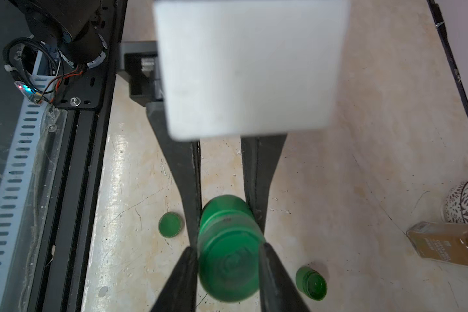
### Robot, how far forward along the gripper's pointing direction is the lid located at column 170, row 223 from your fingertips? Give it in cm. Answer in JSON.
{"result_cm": 17.0}

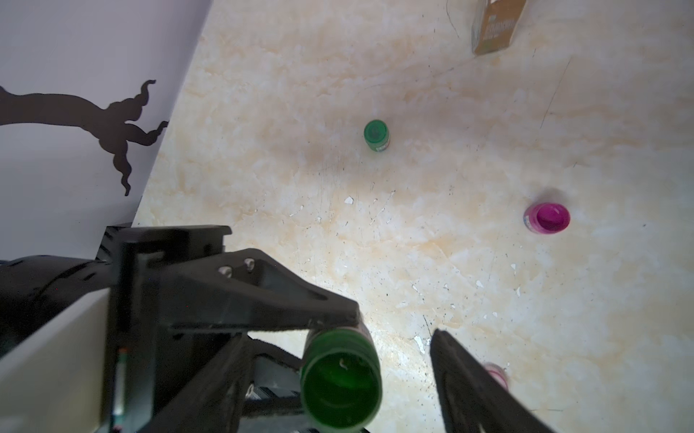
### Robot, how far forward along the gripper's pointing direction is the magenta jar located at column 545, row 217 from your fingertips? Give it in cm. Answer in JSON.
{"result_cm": 17.5}

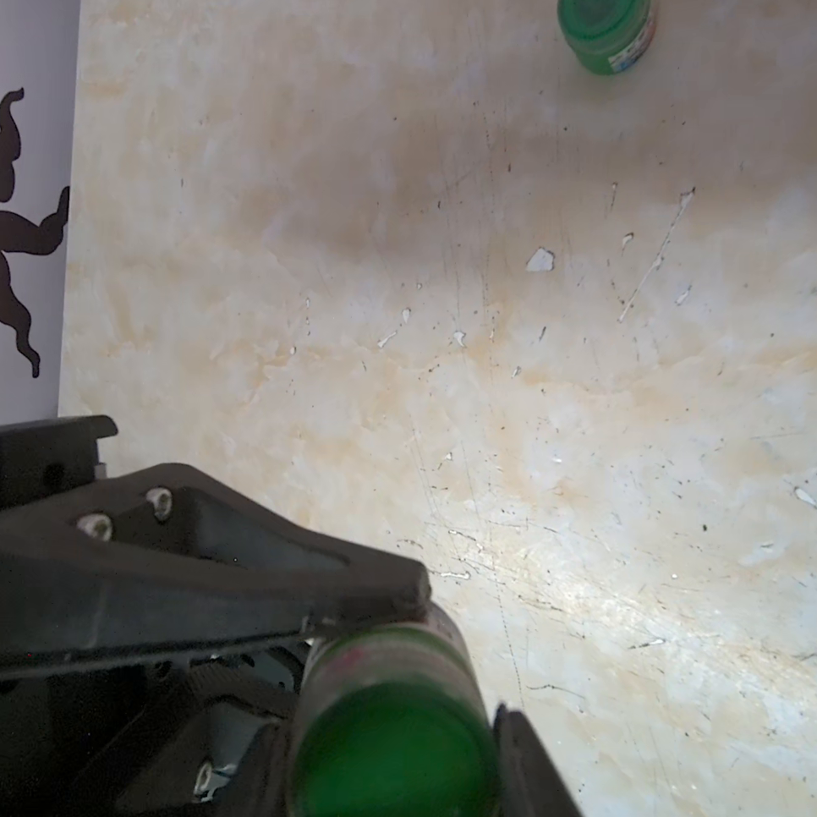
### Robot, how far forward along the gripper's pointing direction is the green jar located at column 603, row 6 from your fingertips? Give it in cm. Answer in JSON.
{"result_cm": 21.0}

